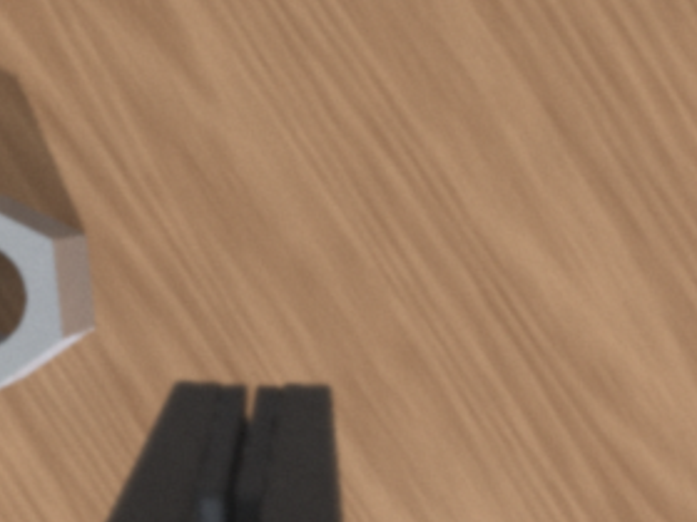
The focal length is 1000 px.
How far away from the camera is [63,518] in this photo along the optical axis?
16.5 cm

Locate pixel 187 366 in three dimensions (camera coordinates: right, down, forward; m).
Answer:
(-0.026, 0.017, 0.160)

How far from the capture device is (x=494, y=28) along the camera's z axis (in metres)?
0.150

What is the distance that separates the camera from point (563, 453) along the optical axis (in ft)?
0.507

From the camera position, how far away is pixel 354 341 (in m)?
0.157

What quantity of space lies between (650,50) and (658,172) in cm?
1.8

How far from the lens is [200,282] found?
0.159 m

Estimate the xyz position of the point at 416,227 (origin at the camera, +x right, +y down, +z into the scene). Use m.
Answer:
(0.011, -0.005, 0.154)

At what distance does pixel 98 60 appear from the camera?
0.518 ft

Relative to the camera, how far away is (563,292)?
6.00 inches

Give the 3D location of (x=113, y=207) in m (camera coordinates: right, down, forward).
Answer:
(-0.037, -0.008, 0.160)

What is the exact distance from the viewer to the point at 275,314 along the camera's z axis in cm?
15.8

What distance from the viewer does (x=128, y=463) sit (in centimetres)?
16.3
